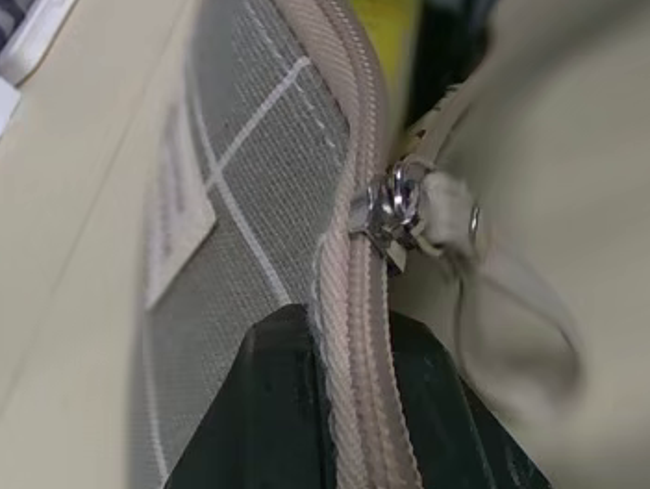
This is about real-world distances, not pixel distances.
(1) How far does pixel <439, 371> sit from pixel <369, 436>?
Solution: Somewhere around 11 millimeters.
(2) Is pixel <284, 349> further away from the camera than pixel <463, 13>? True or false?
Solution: False
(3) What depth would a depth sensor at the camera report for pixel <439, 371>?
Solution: Around 71 millimeters.
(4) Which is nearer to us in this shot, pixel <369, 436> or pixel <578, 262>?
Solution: The nearer one is pixel <369, 436>.
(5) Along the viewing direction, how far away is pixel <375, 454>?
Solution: Maybe 63 millimeters.
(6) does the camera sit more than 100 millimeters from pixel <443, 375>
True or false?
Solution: False
